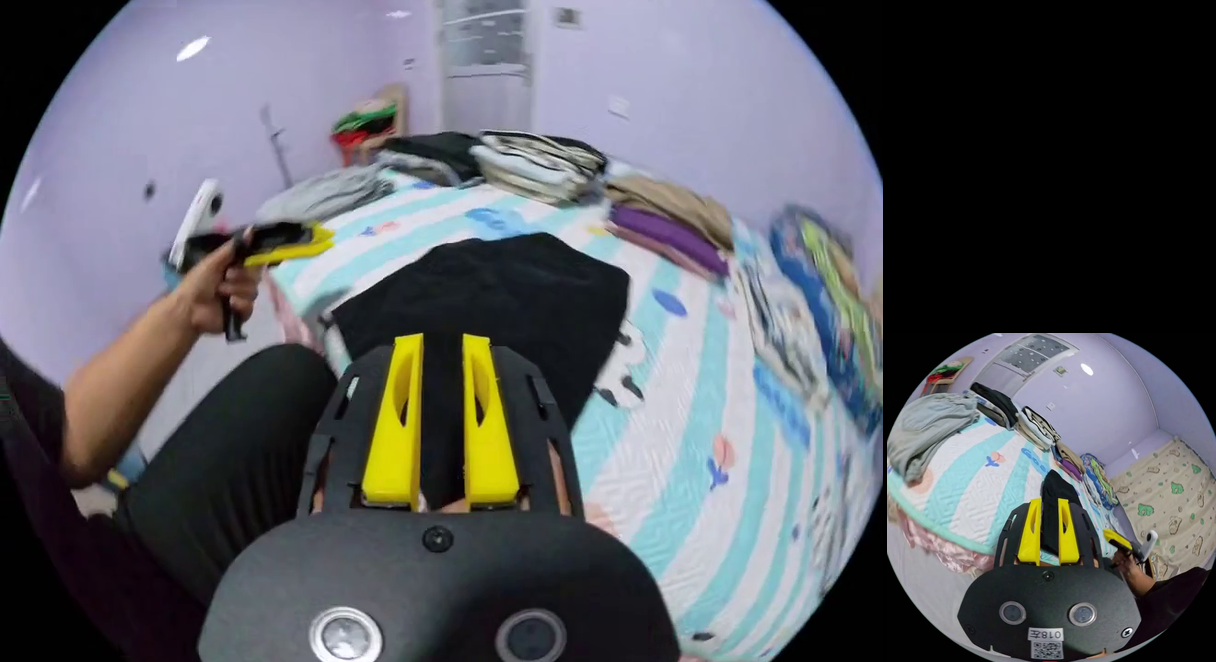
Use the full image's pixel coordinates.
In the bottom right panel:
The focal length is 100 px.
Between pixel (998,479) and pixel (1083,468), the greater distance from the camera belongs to pixel (1083,468).
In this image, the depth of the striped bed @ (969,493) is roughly 17.7 cm.
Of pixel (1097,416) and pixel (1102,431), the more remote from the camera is pixel (1102,431).
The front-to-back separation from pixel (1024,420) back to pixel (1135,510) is 67.7 cm.
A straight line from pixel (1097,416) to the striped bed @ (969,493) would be 213.2 cm long.
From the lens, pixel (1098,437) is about 164.2 cm away.
